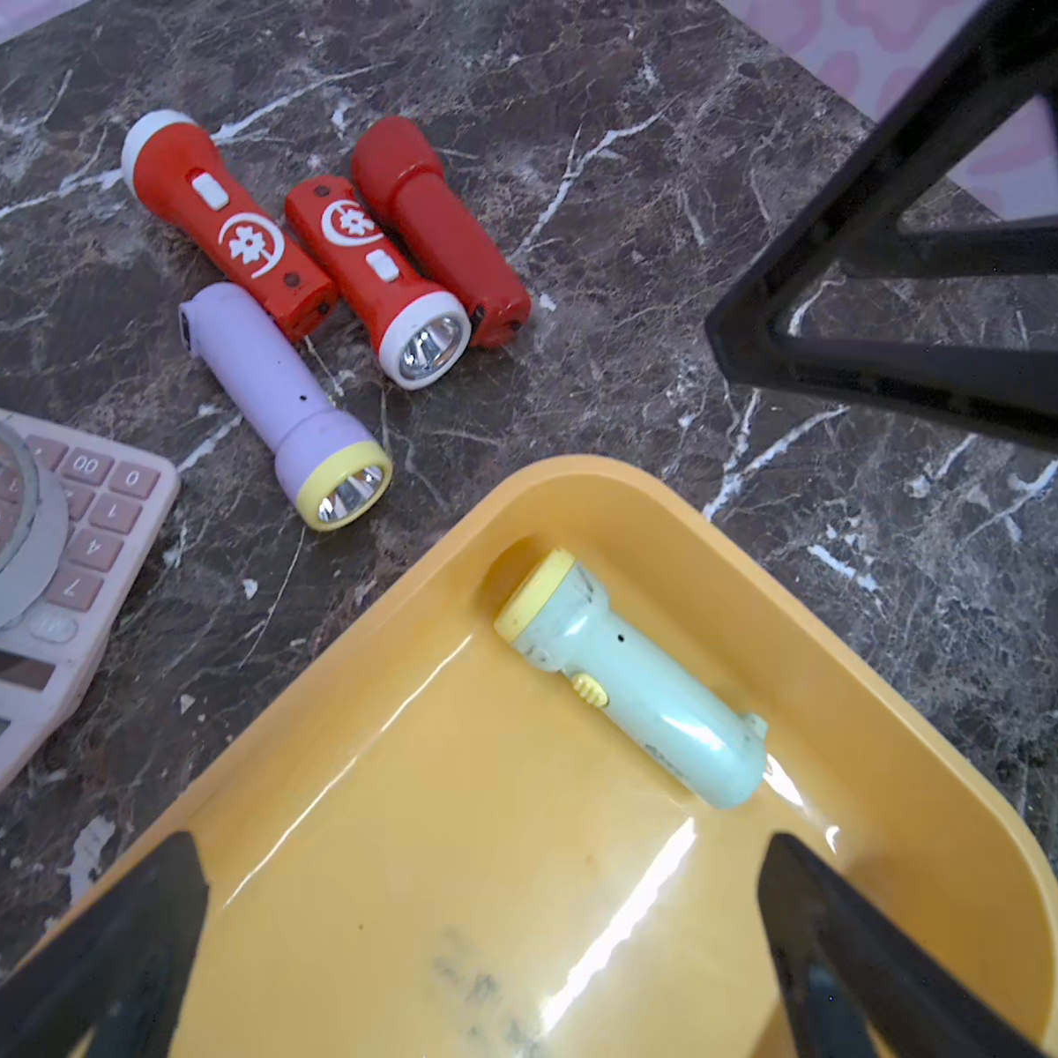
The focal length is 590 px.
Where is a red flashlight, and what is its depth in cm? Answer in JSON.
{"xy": [419, 207], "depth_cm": 30.8}
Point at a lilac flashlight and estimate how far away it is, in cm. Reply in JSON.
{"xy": [331, 460], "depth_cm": 24.6}
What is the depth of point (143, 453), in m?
0.273
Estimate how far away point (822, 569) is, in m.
0.306
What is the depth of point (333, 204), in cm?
30.5
